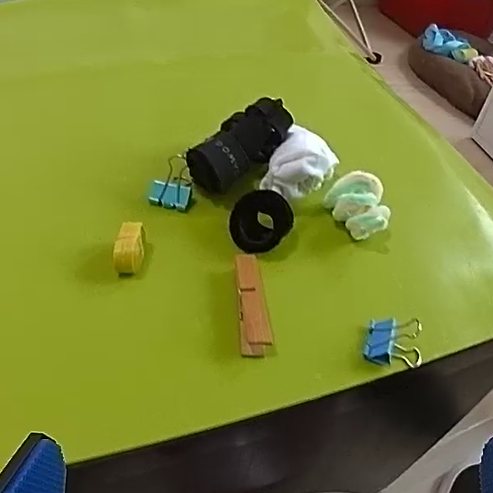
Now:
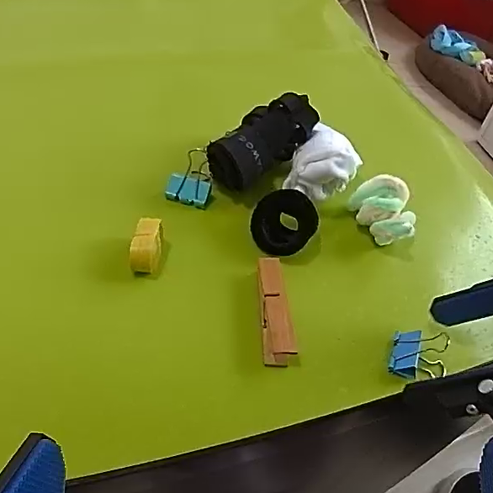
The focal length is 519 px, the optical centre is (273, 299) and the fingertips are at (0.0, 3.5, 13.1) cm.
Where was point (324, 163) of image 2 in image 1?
[297, 163]
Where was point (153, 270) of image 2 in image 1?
[136, 270]
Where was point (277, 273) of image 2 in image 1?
[253, 269]
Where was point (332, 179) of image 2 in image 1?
[306, 178]
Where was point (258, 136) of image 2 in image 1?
[234, 140]
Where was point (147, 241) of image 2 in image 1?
[129, 243]
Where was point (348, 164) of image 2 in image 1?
[322, 163]
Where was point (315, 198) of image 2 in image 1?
[291, 197]
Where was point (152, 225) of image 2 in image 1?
[134, 228]
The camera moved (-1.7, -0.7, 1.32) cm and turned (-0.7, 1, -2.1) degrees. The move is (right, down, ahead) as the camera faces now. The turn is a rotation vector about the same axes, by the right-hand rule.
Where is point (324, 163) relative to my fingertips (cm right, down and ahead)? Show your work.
Same point in image 1: (297, 163)
Lens distortion: small
Without the rotation = (297, 163) rotated by (0.7, -1, 2.1) degrees = (293, 157)
Parallax in x = 293 - 324 = -31 px
Pixels from centre = 293 - 273 = 20 px
Depth = (focal length × move right - pixels from centre × move ahead) / parallax = (519 × (-1.7) - 20 × 1.32) / (-31) = (-882.3 - 26.4) / (-31) = -908.7 / (-31) = 29.3 cm
Right of the camera ≈ 3.0 cm
Down from the camera ≈ -7.9 cm
From the fingertips = (right, down, depth) - fingertips = (3.0, -7.9, 29.3) - (0.0, 3.5, 13.1) = (3.0, -11.4, 16.2) cm
If I closed now, would that point be between the fingertips? no
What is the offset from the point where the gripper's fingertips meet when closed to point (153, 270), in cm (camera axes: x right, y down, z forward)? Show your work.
Same point in image 1: (136, 270)
Lens distortion: small
Without the rotation = (136, 270) rotated by (0.7, -1, 2.1) degrees = (127, 258)
Parallax in x = 127 - 153 = -26 px
Pixels from centre = 127 - 273 = -146 px
Depth = (focal length × move right - pixels from centre × move ahead) / parallax = (519 × (-1.7) - (-146) × 1.32) / (-26) = (-882.3 - (-192.72)) / (-26) = -689.58 / (-26) = 26.5 cm
Right of the camera ≈ -6.3 cm
Down from the camera ≈ -1.5 cm
From the fingertips = (right, down, depth) - fingertips = (-6.3, -1.5, 26.5) - (0.0, 3.5, 13.1) = (-6.3, -5.0, 13.4) cm
If I closed now, would that point be between the fingertips? no
